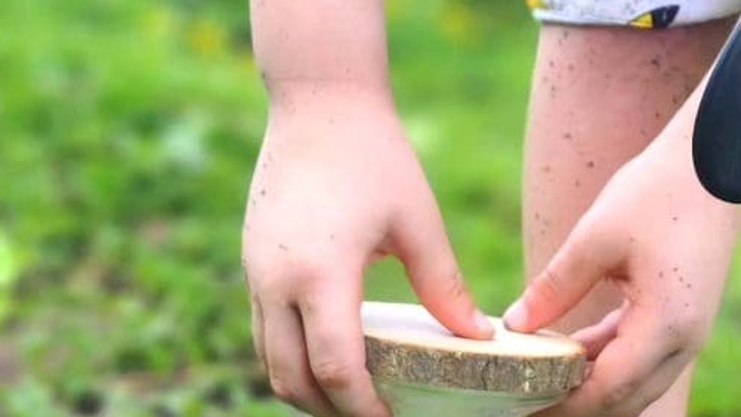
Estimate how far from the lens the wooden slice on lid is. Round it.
I'd say 80 cm.

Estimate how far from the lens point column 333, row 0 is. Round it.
I'd say 87 cm.

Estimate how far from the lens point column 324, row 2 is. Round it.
I'd say 87 cm.

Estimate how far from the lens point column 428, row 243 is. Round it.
I'd say 86 cm.

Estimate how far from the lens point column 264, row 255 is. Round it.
I'd say 84 cm.

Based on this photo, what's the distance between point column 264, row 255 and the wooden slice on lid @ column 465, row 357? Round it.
Roughly 8 cm.

